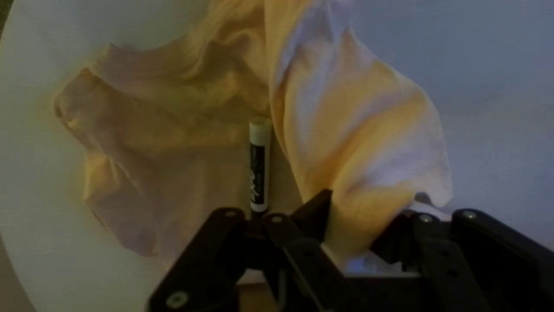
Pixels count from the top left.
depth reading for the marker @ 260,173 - 27.8 cm.
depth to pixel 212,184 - 31.8 cm.
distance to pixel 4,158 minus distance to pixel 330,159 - 23.6 cm.
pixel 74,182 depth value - 36.7 cm.
